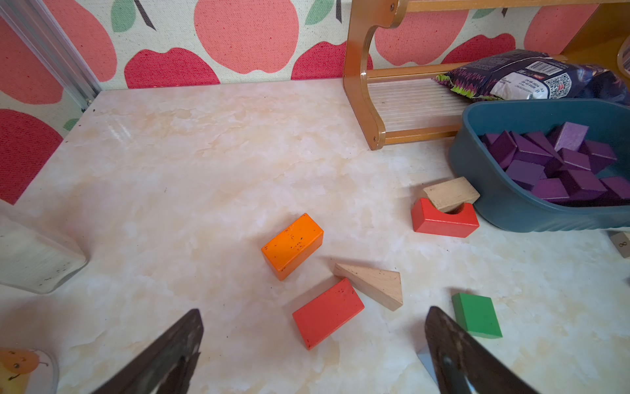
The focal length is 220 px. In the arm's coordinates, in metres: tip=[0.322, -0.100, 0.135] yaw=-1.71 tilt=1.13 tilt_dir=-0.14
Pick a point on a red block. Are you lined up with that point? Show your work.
Red block: at (327, 311)
Spot straight below the gripper: (308, 344)
Error right in the picture: about 0.016 m
Error up in the picture: about 0.023 m
Picture right, in the arm's axes = (cos(yaw), sin(yaw)) = (cos(-1.71), sin(-1.71)) = (-0.139, -0.990)
Picture up, in the arm's axes = (-sin(yaw), cos(yaw)) = (0.990, -0.139)
Move = error right * picture right + error up * picture up = 0.016 * (-0.139, -0.990) + 0.023 * (0.990, -0.139) = (0.021, -0.019) m
New position = tip + move = (0.322, -0.100) + (0.021, -0.019) = (0.343, -0.119) m
Length of the move = sqrt(0.021^2 + (-0.019)^2) = 0.028 m
Lined up (within 0.02 m)? 0.028 >= 0.02, so no
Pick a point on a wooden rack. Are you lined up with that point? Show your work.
Wooden rack: at (355, 85)
Spot straight below the gripper: (308, 344)
Error right in the picture: about 0.075 m
Error up in the picture: about 0.339 m
Picture right, in the arm's axes = (cos(yaw), sin(yaw)) = (cos(-1.71), sin(-1.71)) = (-0.139, -0.990)
Picture up, in the arm's axes = (-sin(yaw), cos(yaw)) = (0.990, -0.139)
Move = error right * picture right + error up * picture up = 0.075 * (-0.139, -0.990) + 0.339 * (0.990, -0.139) = (0.325, -0.121) m
New position = tip + move = (0.322, -0.100) + (0.325, -0.121) = (0.647, -0.221) m
Length of the move = sqrt(0.325^2 + (-0.121)^2) = 0.347 m
Lined up (within 0.02 m)? 0.347 >= 0.02, so no
